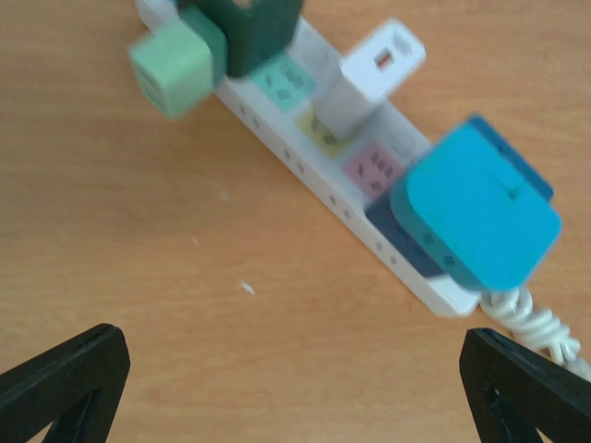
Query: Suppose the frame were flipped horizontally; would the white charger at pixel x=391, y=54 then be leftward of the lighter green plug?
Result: yes
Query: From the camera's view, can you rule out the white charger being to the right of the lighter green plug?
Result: no
